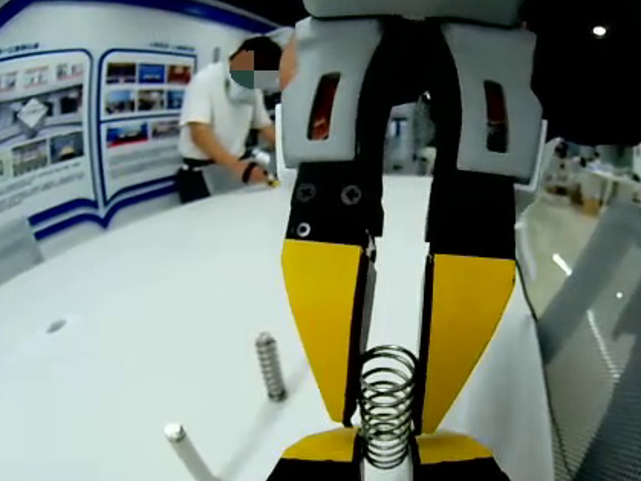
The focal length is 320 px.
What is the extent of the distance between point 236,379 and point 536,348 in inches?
11.00

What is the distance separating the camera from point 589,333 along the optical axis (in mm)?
209

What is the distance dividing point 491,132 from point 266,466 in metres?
0.214

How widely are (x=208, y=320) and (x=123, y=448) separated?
0.192m

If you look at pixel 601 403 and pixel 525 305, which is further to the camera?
pixel 525 305

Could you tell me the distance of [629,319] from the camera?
166mm

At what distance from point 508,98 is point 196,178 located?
1548mm

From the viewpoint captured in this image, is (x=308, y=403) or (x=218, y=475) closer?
(x=218, y=475)

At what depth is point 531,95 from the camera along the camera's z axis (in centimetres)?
7.3

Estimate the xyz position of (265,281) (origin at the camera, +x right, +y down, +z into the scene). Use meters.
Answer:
(-0.079, 0.056, 0.455)

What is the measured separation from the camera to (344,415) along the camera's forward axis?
75 mm

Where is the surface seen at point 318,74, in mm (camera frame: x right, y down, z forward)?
(-2, -52, 92)

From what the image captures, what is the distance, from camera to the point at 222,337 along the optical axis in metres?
0.321

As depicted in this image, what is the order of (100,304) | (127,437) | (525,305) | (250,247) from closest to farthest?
(127,437)
(525,305)
(100,304)
(250,247)

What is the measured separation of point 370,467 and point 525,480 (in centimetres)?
9.9

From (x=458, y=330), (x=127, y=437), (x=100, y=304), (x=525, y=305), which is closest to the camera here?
(x=458, y=330)

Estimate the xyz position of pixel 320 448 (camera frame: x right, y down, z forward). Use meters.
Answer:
(-0.002, 0.061, 0.082)

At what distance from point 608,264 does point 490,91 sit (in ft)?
0.843

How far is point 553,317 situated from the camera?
26.2 cm

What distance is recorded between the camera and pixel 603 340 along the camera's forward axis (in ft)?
0.615

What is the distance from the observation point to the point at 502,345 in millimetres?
259

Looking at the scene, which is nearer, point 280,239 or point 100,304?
point 100,304

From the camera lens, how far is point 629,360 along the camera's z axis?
0.479 feet
